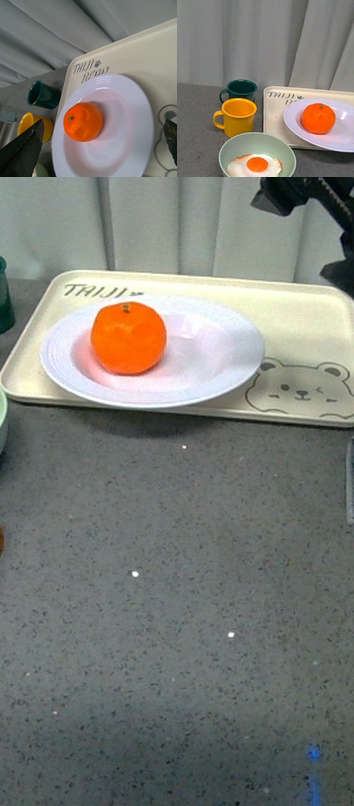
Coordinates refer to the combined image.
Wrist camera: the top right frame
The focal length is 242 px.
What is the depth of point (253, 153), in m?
0.47
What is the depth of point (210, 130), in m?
0.57
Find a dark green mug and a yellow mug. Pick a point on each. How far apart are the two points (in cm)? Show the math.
Dark green mug: at (240, 91), depth ≈ 63.9 cm
Yellow mug: at (235, 117), depth ≈ 50.5 cm
Gap in the image plane ≈ 6.8 cm
Depth gap = 63.9 - 50.5 = 13.4 cm
Straight-line distance = √(gap in the image plane² + depth gap²) = √(6.8² + 13.4²) = 15.0 cm
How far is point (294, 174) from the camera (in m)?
0.47
